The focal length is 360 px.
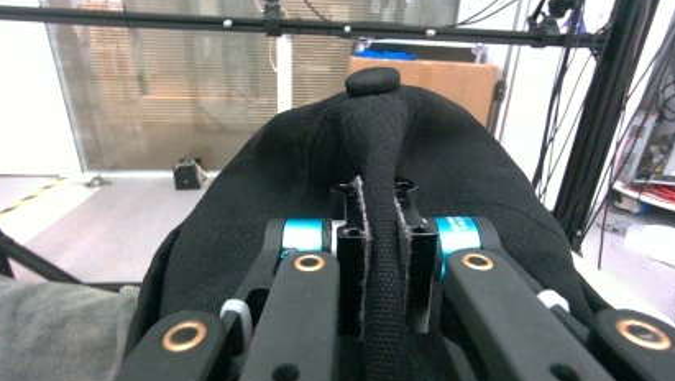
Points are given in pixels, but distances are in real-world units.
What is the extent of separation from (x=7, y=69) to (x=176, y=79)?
1104mm

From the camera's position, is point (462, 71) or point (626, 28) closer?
point (626, 28)

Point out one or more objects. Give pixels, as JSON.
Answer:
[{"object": "crown", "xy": [375, 79]}]

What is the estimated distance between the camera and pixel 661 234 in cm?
212.4

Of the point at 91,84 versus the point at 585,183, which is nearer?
the point at 585,183

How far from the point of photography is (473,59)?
2.049 metres

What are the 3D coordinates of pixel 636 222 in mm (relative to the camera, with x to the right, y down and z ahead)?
(1948, 209, 2329)

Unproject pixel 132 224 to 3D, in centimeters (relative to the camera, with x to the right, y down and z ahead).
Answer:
(-118.6, 19.5, 204.0)

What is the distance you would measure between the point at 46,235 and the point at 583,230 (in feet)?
8.355

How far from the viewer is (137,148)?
2.560 metres

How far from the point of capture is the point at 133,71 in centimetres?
236.4

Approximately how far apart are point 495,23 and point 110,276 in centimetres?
221.4

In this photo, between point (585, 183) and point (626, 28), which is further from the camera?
point (585, 183)

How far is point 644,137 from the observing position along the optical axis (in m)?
2.599

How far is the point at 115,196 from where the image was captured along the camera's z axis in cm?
238.2

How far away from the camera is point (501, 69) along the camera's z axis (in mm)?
1951

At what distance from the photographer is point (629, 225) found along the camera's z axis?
7.529ft

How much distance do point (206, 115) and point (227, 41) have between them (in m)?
0.521
